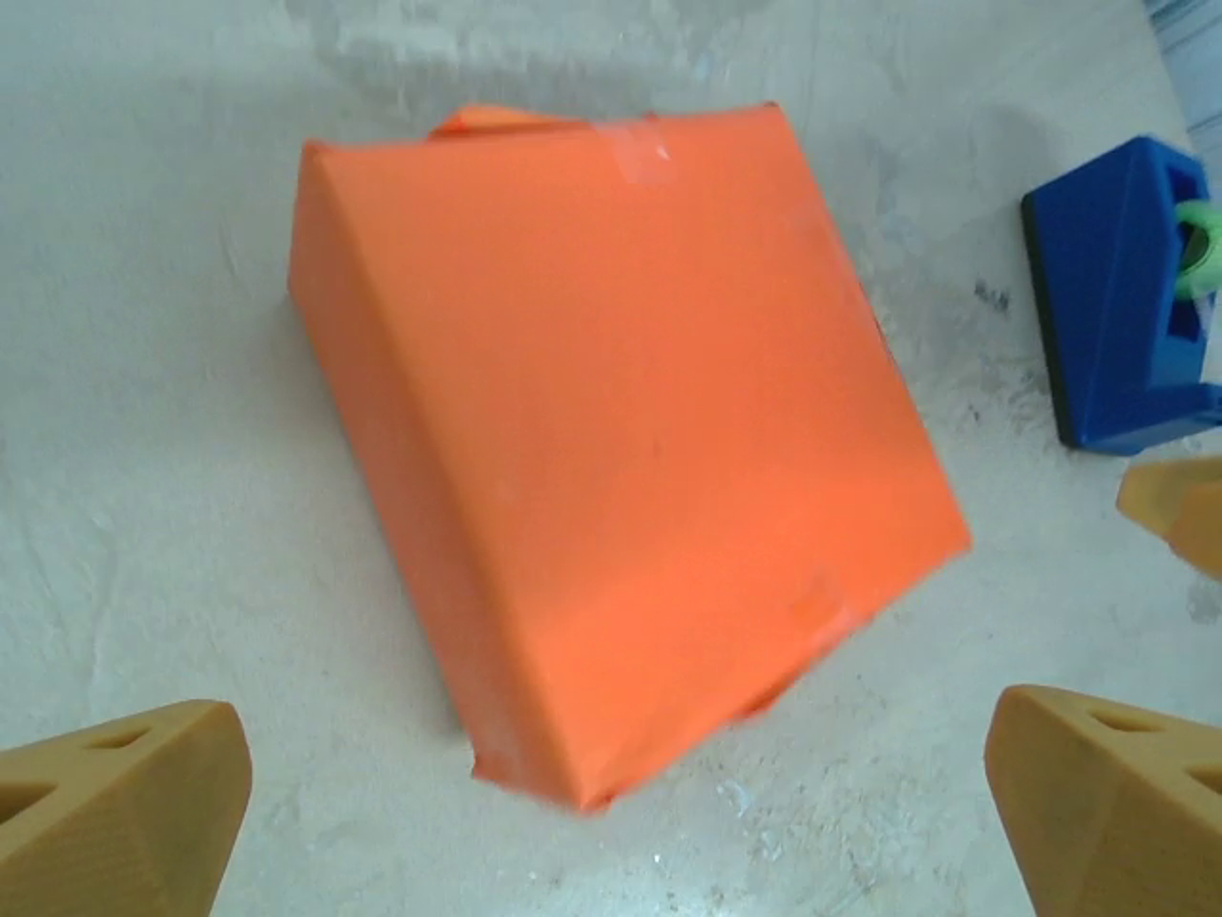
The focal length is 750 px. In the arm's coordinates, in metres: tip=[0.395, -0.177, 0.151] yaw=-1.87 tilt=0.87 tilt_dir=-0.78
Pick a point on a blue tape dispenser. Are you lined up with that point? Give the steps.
Blue tape dispenser: pixel (1127, 316)
Going straight down, the gripper lands at: (375, 696)
Error right in the picture ≈ 0.342 m
Error up in the picture ≈ 0.181 m
Picture right, in the arm's axes = (cos(yaw), sin(yaw)) = (cos(-1.87), sin(-1.87)) = (-0.295, -0.956)
Picture up, in the arm's axes = (-sin(yaw), cos(yaw)) = (0.956, -0.295)
Move = error right × picture right + error up × picture up = 0.342 × (-0.295, -0.956) + 0.181 × (0.956, -0.295) = (0.072, -0.380) m
New position = tip + move = (0.395, -0.177) + (0.072, -0.380) = (0.467, -0.557) m
Distance to move = √(0.072² + (-0.380)²) = 0.387 m
Lined up (within 0.02 m)? 0.387 ≥ 0.02, so no
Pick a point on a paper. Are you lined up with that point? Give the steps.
Paper: pixel (611, 421)
Going straight down, the gripper lands at: (375, 696)
Error right in the picture ≈ 0.031 m
Error up in the picture ≈ 0.063 m
Picture right, in the arm's axes = (cos(yaw), sin(yaw)) = (cos(-1.87), sin(-1.87)) = (-0.295, -0.956)
Picture up, in the arm's axes = (-sin(yaw), cos(yaw)) = (0.956, -0.295)
Move = error right × picture right + error up × picture up = 0.031 × (-0.295, -0.956) + 0.063 × (0.956, -0.295) = (0.051, -0.048) m
New position = tip + move = (0.395, -0.177) + (0.051, -0.048) = (0.446, -0.225) m
Distance to move = √(0.051² + (-0.048)²) = 0.070 m
Lined up (within 0.02 m)? 0.070 ≥ 0.02, so no
